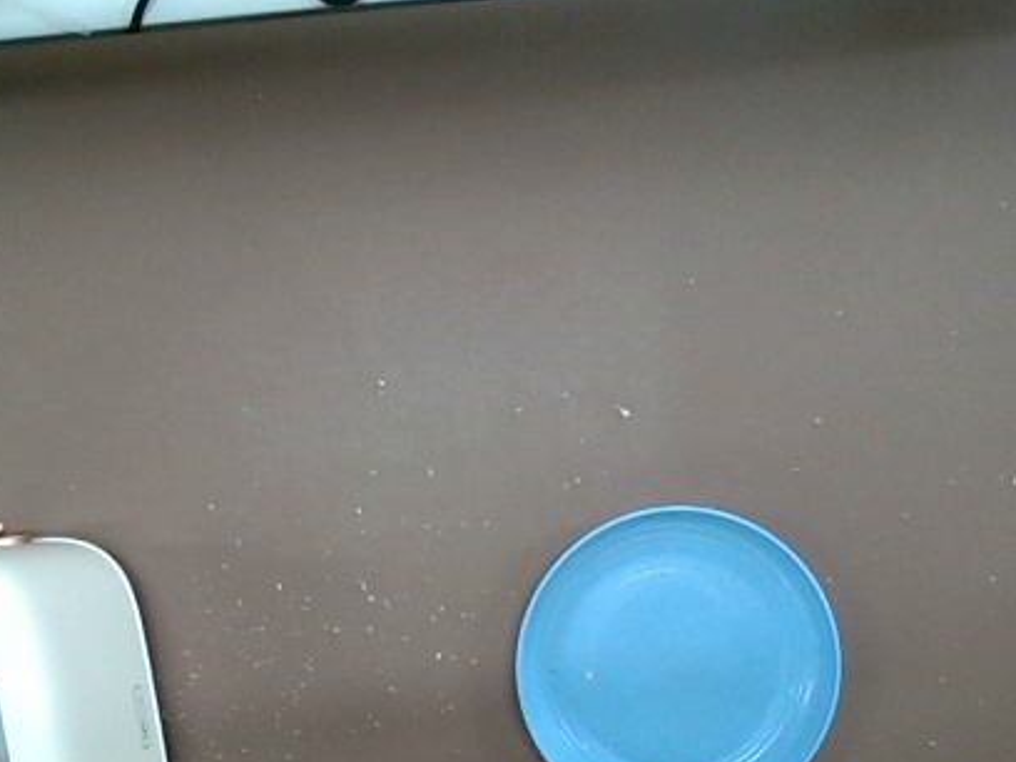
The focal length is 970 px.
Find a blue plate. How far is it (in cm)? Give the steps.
Location: (678, 658)
Opposite edges: (516, 666), (840, 666)
Span in pixels = 840 − 516 = 324 px
True span ≈ 19.7 cm
Distance = focal length × true span / span in pixels = 970 × 19.7 / 324 = 59.0 cm
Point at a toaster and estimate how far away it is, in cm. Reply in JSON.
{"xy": [3, 646], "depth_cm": 46.0}
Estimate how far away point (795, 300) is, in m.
0.608
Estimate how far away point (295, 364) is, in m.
0.615
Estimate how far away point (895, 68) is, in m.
0.603
